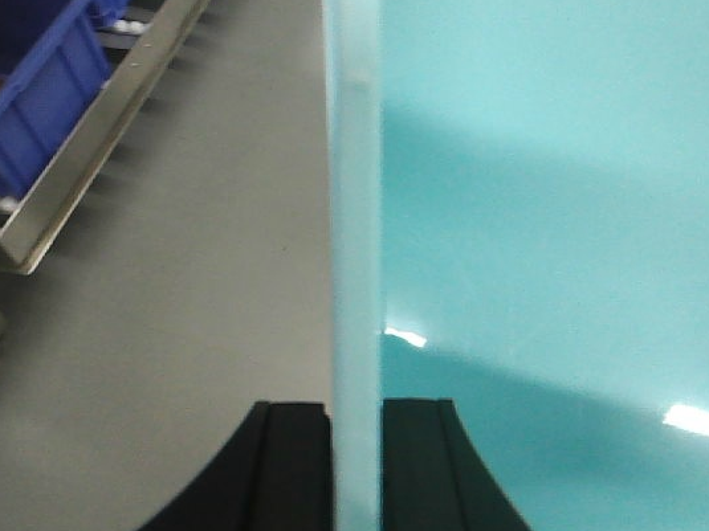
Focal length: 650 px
**Question:** What is the direct line distance between pixel (512, 511) and pixel (557, 506)? Give it in cm. Tell me briefly.
**Answer:** Approximately 15.2 centimetres.

**Question:** What is the direct line distance between pixel (362, 360) and pixel (695, 150)? Give it in cm. Tell me briefly.
**Answer:** Approximately 15.3 centimetres.

**Question:** What is the direct line distance between pixel (619, 440) and pixel (12, 386)? Give it in cm. Tell me briefly.
**Answer:** Approximately 125.8 centimetres.

**Question:** What's the range from the camera to pixel (557, 506)? Give it in cm. Tell me briefly.
**Answer:** About 22.0 centimetres.

**Question:** Is pixel (362, 360) less than 18 centimetres away from where the picture was taken? True or false?
**Answer:** True

**Question:** Which is closer: pixel (512, 511), pixel (619, 440)? Tell me briefly.
**Answer:** Pixel (512, 511).

**Question:** what depth is pixel (12, 386) at
Give it in cm. Tell me briefly.
**Answer:** Estimated at 122.7 centimetres.

